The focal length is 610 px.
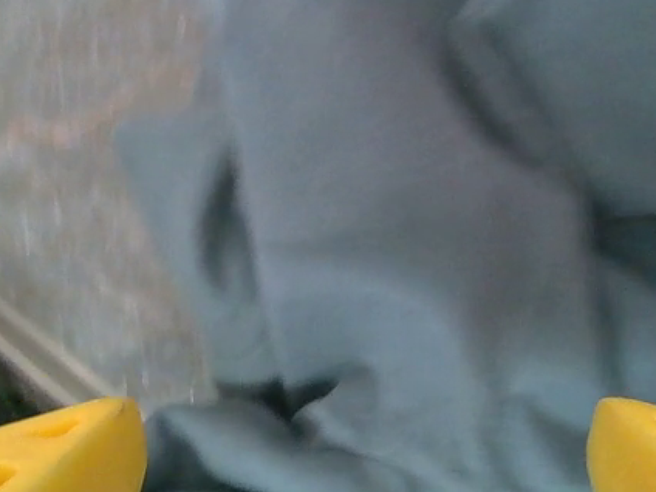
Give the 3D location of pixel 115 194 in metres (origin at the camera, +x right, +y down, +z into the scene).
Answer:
(-0.121, -0.030, 0.350)

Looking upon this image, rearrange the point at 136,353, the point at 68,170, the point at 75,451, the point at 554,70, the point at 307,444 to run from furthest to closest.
1. the point at 68,170
2. the point at 136,353
3. the point at 307,444
4. the point at 554,70
5. the point at 75,451

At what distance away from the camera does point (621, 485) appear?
0.084m

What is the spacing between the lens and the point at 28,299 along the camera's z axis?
1.318ft

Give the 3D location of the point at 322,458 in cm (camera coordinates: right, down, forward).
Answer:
(-0.1, 6.2, 18.4)

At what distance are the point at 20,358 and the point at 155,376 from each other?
131 mm

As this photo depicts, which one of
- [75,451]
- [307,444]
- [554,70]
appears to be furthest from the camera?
[307,444]

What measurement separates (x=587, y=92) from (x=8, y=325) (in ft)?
1.303

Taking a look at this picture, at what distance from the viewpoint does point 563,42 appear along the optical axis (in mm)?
145

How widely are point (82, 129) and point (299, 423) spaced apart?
0.829 feet

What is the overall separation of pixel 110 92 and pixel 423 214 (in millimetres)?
255

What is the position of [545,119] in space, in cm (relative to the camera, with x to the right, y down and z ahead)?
(5.7, -3.3, 15.3)

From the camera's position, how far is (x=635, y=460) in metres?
0.079

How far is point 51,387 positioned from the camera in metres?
0.388

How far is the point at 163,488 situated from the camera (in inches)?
8.42

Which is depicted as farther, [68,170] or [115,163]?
[68,170]

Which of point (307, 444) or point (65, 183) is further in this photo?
point (65, 183)

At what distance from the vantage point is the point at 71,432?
3.23 inches

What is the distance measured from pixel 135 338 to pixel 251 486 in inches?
6.81

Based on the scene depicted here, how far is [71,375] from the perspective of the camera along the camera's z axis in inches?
14.78

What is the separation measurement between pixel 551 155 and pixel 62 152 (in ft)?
1.043

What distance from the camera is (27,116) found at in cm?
40.1

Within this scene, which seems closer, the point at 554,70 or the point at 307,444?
the point at 554,70
